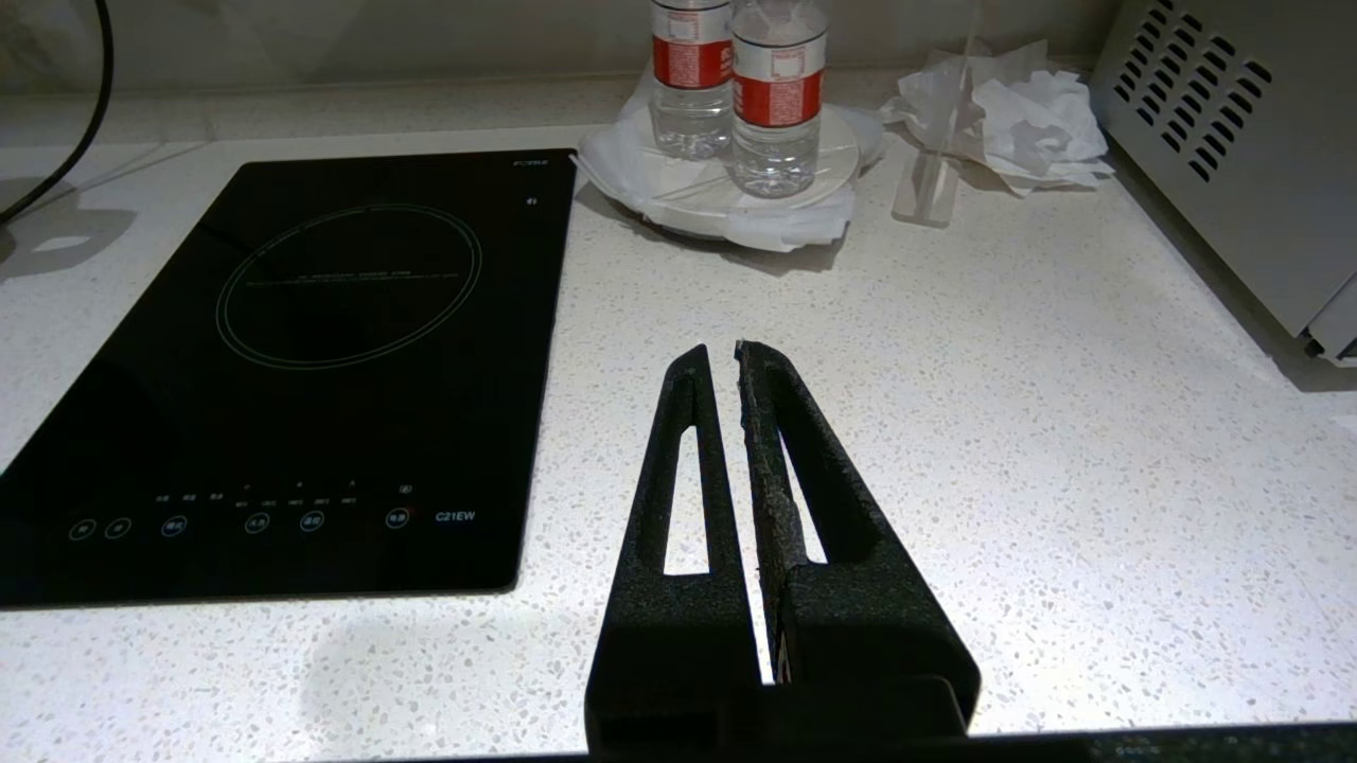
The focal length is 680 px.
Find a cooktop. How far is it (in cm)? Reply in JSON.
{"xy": [280, 448], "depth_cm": 40.6}
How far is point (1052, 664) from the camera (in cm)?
31.6
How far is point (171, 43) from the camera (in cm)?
62.1
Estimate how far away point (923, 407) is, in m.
0.420
